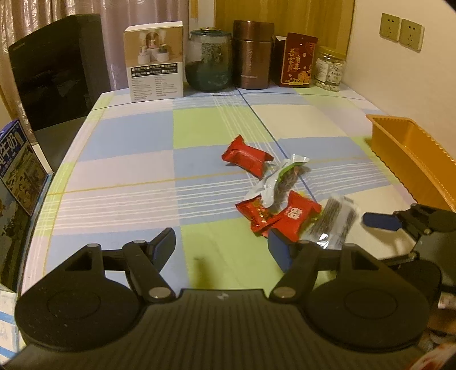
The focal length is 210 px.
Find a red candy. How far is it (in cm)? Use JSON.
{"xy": [249, 158], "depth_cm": 29.0}
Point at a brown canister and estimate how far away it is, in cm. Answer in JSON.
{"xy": [252, 37], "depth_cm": 44.7}
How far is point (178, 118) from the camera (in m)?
0.41
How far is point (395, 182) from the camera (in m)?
0.29
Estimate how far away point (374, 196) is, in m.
0.27
